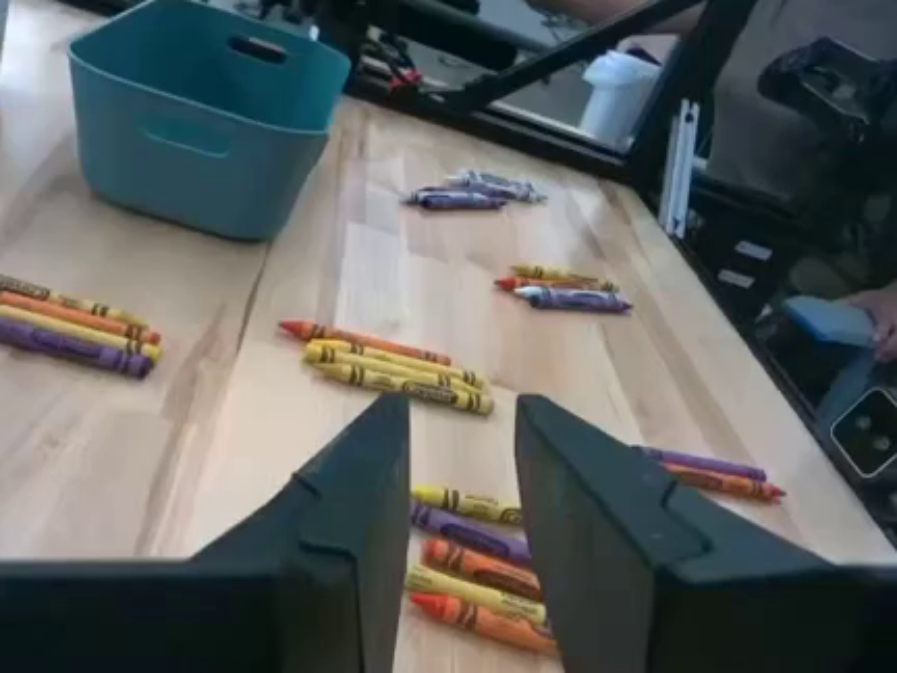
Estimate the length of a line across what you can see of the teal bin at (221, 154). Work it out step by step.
True size ≈ 12.8 cm
Edge pixels: (72, 76), (318, 153)
Apparent size = √((318 − 72)² + (153 − 76)²) = 258 px
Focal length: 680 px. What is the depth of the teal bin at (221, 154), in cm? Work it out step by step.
Distance from the camera = focal length × true size ÷ apparent size = 680 × 12.8 ÷ 258 = 33.7 cm
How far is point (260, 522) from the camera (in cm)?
6.4
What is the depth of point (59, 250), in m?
0.34
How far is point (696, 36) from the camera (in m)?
0.68
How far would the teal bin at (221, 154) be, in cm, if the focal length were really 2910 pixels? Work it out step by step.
Distance from the camera = focal length × true size ÷ apparent size = 2910 × 12.8 ÷ 258 = 144.4 cm
